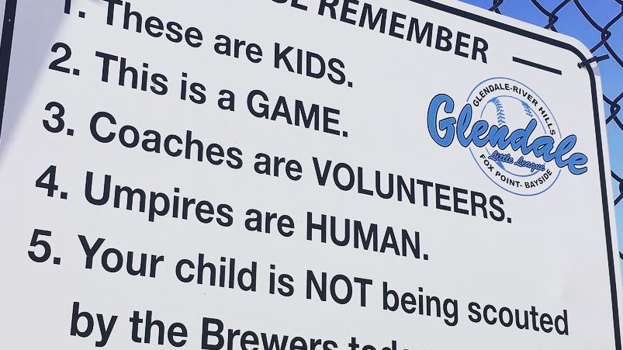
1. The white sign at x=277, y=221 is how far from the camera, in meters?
0.965
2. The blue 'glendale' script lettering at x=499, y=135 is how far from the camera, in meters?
1.099
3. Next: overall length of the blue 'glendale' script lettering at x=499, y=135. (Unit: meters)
0.158
